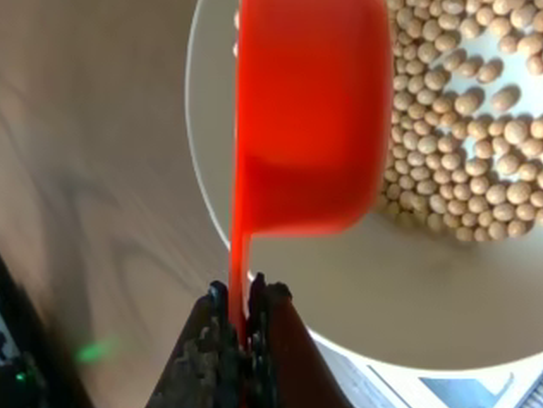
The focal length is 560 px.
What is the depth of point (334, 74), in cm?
9.3
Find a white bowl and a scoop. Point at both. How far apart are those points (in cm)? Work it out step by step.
White bowl: pixel (425, 303), depth ≈ 19.4 cm
Scoop: pixel (313, 69), depth ≈ 9.3 cm
Difference in the image plane ≈ 8.9 cm
Depth difference = 19.4 − 9.3 = 10.1 cm
Straight-line distance = √(difference in the image plane² + depth difference²) = √(8.9² + 10.1²) = 13.5 cm
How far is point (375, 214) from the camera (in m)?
0.230
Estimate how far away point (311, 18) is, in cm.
9.4
